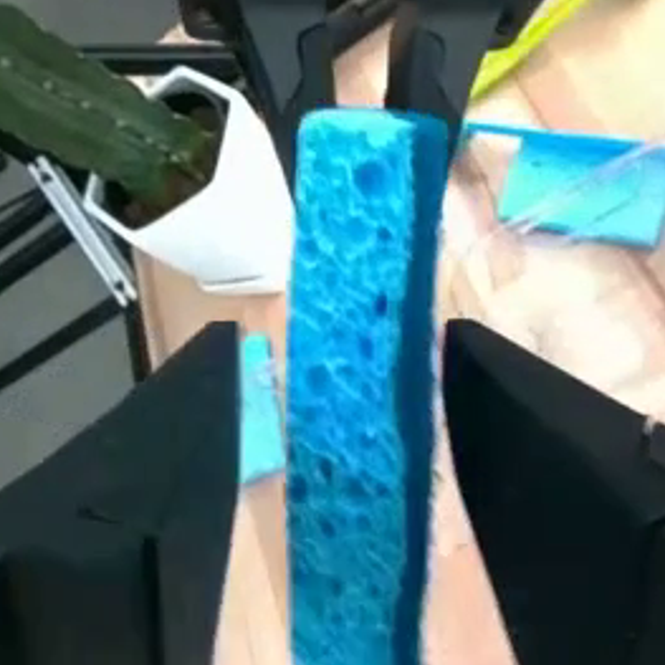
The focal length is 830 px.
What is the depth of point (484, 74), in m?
0.63
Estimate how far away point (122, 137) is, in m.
0.54
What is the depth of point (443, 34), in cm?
15.8
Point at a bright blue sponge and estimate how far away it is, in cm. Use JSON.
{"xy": [372, 152], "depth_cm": 8.4}
